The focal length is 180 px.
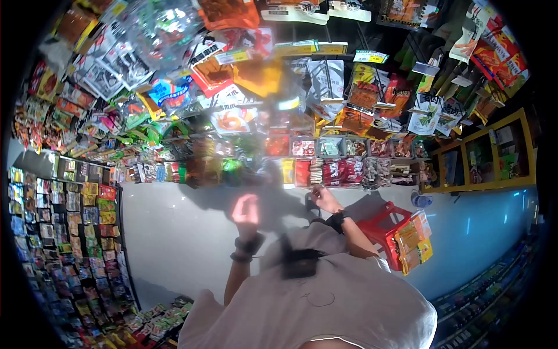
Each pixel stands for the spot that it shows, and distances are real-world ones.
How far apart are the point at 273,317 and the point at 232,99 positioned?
29.15 inches

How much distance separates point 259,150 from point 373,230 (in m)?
1.083

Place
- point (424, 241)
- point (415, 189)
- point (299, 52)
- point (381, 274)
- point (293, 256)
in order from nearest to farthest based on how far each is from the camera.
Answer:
point (381, 274) → point (299, 52) → point (293, 256) → point (424, 241) → point (415, 189)

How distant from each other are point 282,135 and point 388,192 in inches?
40.06

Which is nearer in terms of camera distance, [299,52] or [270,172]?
[299,52]

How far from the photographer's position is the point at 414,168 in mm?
1279

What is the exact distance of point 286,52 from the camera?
34.9cm

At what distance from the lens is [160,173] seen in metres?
1.464

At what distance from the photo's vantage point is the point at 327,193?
0.571 meters

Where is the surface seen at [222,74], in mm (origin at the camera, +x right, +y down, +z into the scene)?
(-223, -398, 601)

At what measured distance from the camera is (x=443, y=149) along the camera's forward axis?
36.60 inches

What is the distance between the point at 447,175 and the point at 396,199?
0.527 metres

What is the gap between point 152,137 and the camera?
97.9 cm

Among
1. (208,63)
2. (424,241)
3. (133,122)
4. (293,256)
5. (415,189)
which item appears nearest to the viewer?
(293,256)

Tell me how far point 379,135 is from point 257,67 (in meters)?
0.847

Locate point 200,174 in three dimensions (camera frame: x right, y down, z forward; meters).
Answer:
(-0.659, 0.002, 1.395)

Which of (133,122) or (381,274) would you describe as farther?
(133,122)

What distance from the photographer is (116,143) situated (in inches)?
44.91

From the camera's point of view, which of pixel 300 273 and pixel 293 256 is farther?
pixel 293 256

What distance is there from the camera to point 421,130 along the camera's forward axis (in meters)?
0.705

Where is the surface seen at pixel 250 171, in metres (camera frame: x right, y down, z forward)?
(-0.209, -0.027, 1.299)

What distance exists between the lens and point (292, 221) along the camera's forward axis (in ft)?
4.093

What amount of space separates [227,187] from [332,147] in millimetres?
867
